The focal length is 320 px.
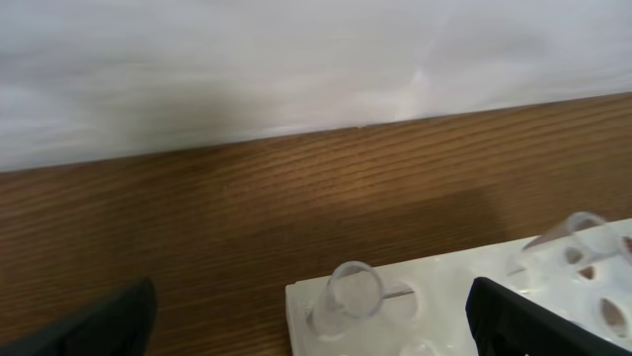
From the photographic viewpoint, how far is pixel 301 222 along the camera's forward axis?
24.1 cm

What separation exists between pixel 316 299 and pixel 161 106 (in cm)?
17.4

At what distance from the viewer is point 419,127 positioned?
0.30 m

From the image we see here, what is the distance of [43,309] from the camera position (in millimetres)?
201

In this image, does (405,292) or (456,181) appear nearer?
(405,292)

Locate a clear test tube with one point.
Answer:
[354,293]

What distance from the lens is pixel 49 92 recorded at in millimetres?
196

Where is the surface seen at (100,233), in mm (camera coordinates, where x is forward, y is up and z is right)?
(227, -39, -150)

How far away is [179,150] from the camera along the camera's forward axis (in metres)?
0.27

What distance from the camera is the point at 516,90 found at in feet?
0.97

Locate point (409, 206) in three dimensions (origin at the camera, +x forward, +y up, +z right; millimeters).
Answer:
(254, -21, 79)

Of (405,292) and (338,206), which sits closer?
(405,292)

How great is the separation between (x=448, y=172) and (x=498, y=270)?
0.14m

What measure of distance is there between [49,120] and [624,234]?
340 millimetres

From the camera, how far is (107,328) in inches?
3.01

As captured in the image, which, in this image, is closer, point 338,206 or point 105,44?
point 105,44

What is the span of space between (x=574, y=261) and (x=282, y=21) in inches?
7.58

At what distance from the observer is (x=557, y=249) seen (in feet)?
0.48
